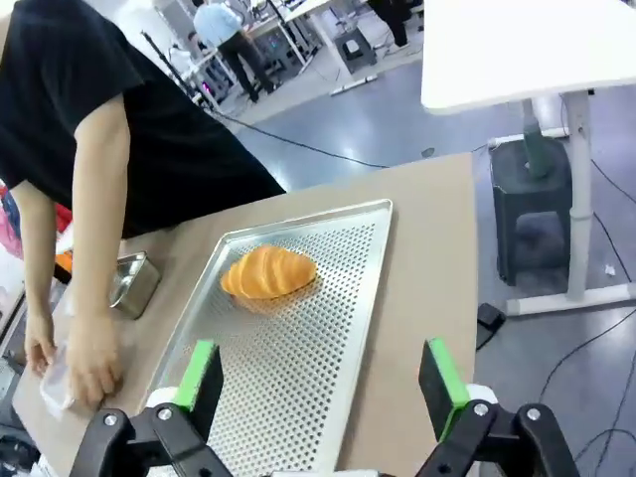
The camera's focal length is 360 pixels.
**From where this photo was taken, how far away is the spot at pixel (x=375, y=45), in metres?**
The depth is 3.496m.

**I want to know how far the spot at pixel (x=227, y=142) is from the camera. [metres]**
Approximately 0.751m.

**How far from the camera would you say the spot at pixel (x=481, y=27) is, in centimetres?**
Depth: 70.2cm.

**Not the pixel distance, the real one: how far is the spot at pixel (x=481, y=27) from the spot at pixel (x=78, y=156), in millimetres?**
Looks like 899mm.

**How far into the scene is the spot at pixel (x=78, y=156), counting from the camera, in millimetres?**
Close to 459mm.

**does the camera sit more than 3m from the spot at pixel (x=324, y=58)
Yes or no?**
yes

